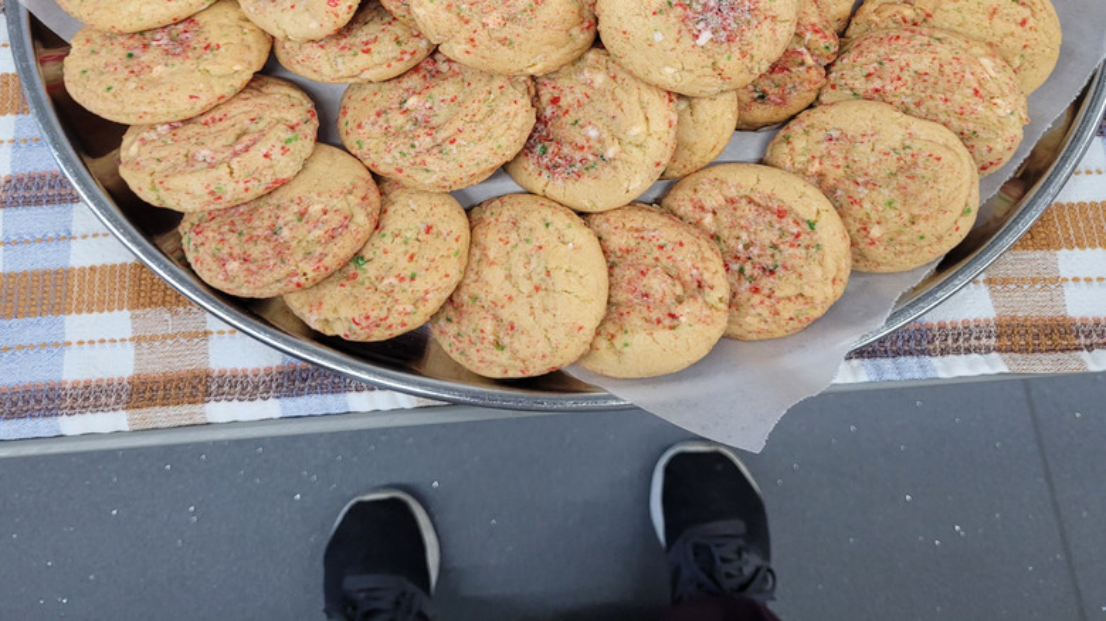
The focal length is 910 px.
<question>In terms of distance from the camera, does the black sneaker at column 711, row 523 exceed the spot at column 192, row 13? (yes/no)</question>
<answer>Yes</answer>
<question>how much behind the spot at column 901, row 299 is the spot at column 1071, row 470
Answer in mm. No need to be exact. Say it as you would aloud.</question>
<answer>Two hundred eight millimetres</answer>
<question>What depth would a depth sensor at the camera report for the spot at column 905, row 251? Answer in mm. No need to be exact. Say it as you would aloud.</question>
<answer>Six hundred twenty-eight millimetres</answer>
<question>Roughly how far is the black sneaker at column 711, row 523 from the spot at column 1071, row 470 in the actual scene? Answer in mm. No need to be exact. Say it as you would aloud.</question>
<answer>Three hundred forty-two millimetres</answer>
